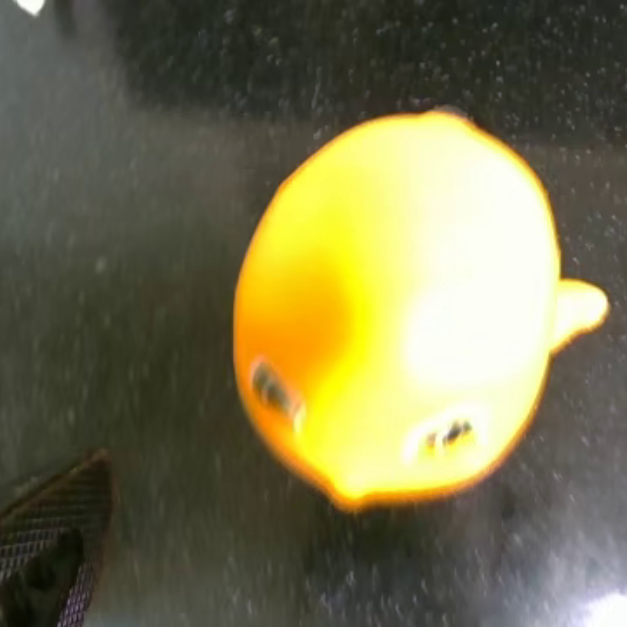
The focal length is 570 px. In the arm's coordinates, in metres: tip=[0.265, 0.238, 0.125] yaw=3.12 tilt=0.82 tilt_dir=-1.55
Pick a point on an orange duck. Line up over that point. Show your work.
Orange duck: at (397, 331)
Where the gripper would land: (383, 522)
Offset right in the image ~ 0.008 m
Offset up in the image ~ 0.026 m
Image right, in the arm's axes = (cos(yaw), sin(yaw)) = (cos(3.12), sin(3.12)) = (-1.000, 0.022)
Image up, in the arm's axes = (-sin(yaw), cos(yaw)) = (-0.022, -1.000)
Move = offset right * image right + offset up * image up = 0.008 * (-1.000, 0.022) + 0.026 * (-0.022, -1.000) = (-0.009, -0.026) m
Target = tip + move = (0.265, 0.238) + (-0.009, -0.026) = (0.256, 0.212) m
Length of the move = sqrt((-0.009)**2 + (-0.026)**2) = 0.028 m
Lined up already (within 0.02 m)? 0.028 >= 0.02, so no
